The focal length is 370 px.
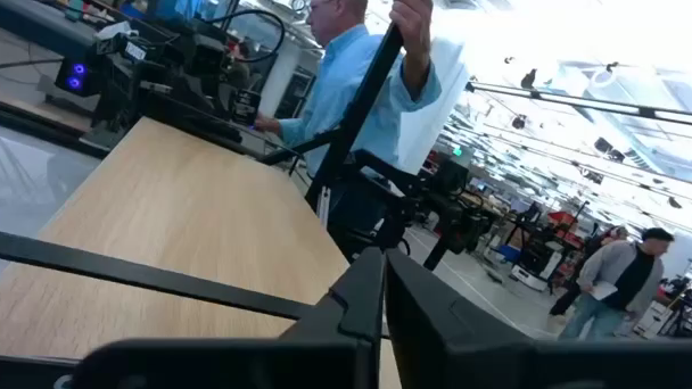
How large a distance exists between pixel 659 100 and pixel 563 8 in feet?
4.703

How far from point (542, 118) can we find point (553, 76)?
48.8 centimetres

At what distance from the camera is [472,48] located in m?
4.140

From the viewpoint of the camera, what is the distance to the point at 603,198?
13.472 feet

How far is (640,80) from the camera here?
12.535ft

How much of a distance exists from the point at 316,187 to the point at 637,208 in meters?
4.593

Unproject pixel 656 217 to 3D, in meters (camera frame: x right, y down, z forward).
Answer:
(3.388, 0.254, 3.937)

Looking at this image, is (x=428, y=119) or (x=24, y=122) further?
(x=428, y=119)

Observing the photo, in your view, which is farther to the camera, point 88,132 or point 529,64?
point 529,64

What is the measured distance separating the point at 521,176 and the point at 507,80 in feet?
3.892

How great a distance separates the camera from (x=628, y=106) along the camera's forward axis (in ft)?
12.826

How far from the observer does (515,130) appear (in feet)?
14.665

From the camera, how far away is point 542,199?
4299mm

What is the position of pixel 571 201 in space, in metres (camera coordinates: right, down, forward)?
(2.612, 0.085, 4.200)

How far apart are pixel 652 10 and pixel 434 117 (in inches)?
80.53

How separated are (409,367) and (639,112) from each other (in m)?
5.001

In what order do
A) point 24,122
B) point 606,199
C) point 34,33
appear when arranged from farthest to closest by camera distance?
point 606,199 → point 34,33 → point 24,122

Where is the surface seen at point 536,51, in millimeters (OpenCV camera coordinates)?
(2255, -1690, 4319)

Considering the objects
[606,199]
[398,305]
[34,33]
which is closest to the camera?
[398,305]

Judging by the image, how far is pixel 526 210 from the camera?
419.3cm

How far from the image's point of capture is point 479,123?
181.83 inches

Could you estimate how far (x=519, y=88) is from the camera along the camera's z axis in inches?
172.73

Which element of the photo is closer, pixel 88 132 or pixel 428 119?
pixel 88 132
